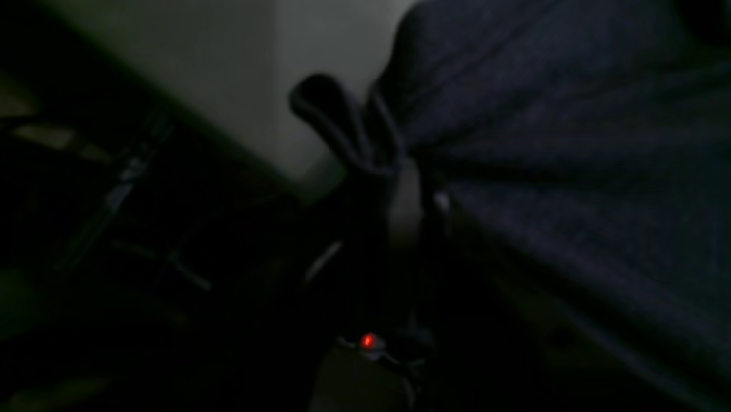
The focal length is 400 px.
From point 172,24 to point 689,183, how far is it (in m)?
0.277

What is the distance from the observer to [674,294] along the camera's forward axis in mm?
190

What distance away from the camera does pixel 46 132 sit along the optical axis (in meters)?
0.899

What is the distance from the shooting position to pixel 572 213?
192 mm

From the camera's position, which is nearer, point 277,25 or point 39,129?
point 277,25

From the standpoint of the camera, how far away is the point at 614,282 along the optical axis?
7.22 inches

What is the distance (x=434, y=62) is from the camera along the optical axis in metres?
0.193

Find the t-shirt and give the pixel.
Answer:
(353, 137)

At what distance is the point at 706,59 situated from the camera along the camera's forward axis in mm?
210

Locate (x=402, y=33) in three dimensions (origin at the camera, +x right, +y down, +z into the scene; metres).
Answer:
(0.019, -0.090, 0.209)

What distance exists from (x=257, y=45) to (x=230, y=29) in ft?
0.053

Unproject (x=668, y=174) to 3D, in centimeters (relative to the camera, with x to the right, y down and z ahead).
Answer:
(15.5, -1.6, 19.8)

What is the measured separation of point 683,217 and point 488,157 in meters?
0.110

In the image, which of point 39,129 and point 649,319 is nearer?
point 649,319

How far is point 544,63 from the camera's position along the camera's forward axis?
20.2 cm

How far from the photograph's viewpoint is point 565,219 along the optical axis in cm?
19.0

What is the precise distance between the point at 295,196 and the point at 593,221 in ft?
0.486
